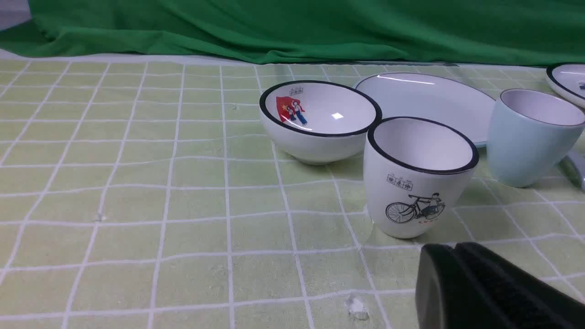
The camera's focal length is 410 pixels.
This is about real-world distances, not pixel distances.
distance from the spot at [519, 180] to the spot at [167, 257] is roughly 31.8 cm
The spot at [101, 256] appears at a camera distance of 28.1 cm.
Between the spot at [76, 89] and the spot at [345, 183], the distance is 32.9 cm.
